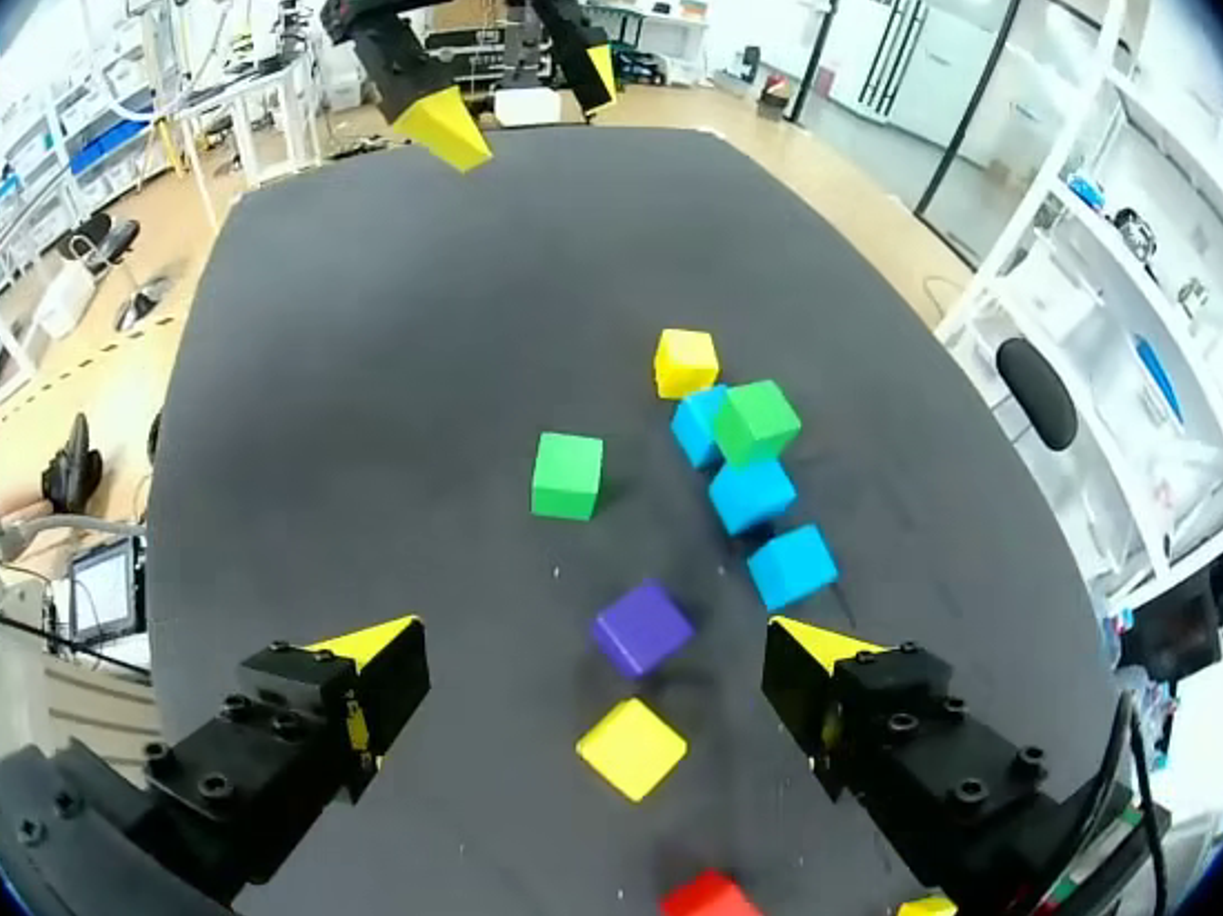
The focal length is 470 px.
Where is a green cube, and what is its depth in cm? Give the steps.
Position in the image: (570, 459)
Opposite edges: (561, 516), (572, 437)
Size in the image = √((572 − 561)² + (516 − 437)²) = 80 px
True size ≈ 3.8 cm
Distance = focal length × true size ÷ size in the image = 470 × 3.8 ÷ 80 = 22.3 cm
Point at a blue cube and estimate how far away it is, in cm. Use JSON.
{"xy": [792, 565], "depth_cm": 20.5}
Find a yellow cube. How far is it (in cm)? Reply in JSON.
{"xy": [630, 748], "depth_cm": 15.3}
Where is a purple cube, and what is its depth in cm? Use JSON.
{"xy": [639, 630], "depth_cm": 18.0}
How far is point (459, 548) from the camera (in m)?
0.216
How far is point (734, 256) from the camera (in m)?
0.384
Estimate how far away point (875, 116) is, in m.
2.608
